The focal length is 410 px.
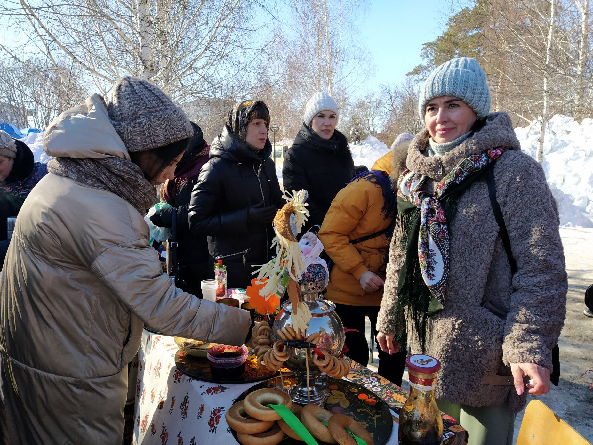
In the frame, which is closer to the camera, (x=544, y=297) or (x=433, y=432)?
(x=433, y=432)

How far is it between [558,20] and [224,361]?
1257 cm

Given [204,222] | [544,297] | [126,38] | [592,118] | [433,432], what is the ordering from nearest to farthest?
1. [433,432]
2. [544,297]
3. [204,222]
4. [126,38]
5. [592,118]

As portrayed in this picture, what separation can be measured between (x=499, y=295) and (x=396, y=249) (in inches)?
20.0

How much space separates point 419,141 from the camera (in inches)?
76.0

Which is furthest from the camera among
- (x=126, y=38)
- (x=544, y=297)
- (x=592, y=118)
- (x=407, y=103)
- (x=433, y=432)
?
(x=407, y=103)

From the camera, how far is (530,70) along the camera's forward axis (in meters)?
11.3

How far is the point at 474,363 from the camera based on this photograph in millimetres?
1586

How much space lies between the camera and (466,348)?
1.59 meters

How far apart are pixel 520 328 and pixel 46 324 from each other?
1.65m

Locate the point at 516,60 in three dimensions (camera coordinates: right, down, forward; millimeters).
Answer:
(5987, -4402, 11223)

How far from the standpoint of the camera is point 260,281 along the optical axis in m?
1.71

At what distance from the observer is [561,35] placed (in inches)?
395

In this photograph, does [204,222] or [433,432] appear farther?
[204,222]

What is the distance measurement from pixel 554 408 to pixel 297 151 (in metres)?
2.92

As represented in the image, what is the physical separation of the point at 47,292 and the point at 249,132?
202cm

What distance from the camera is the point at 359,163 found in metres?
23.6

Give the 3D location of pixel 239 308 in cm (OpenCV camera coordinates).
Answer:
(-24, 36, 172)

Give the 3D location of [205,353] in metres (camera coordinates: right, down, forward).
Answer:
(-0.38, 0.55, 1.72)

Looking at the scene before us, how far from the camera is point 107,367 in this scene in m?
1.48

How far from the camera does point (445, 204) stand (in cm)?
169

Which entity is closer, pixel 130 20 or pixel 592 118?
pixel 130 20

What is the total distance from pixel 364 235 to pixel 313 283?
1261mm
